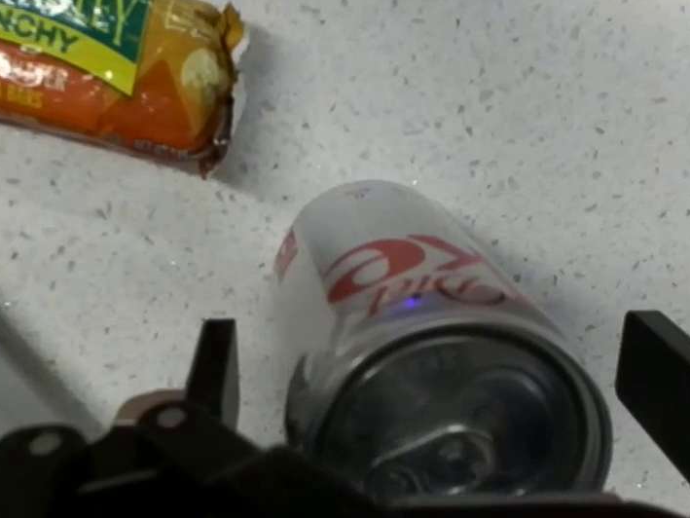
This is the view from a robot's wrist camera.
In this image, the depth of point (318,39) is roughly 19.6 cm.
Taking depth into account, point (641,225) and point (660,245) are 1.0 cm apart.
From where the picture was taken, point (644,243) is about 22.6 cm away.
